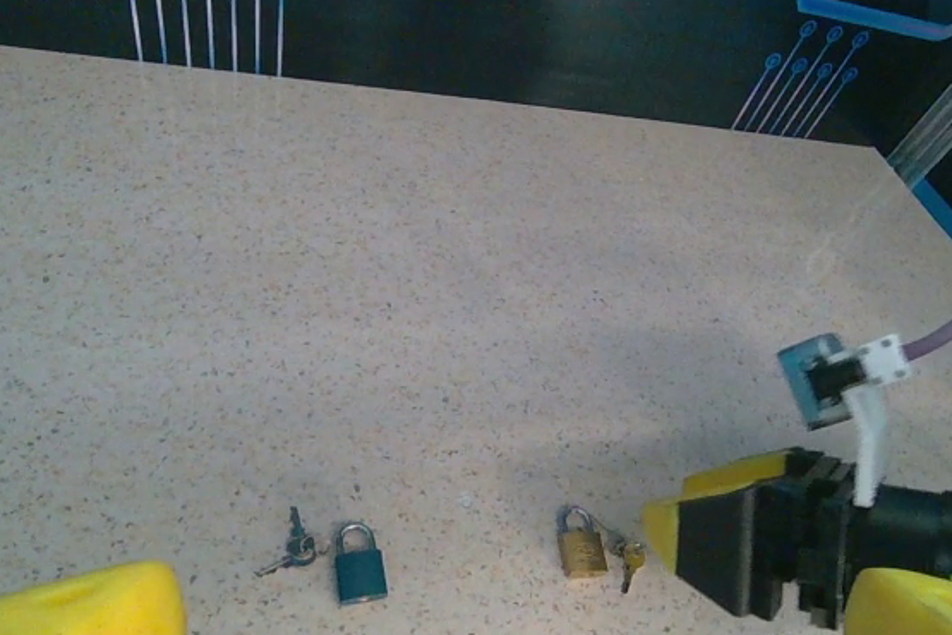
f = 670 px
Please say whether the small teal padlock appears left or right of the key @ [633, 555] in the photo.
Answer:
Left
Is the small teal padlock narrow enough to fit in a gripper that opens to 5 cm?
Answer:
Yes
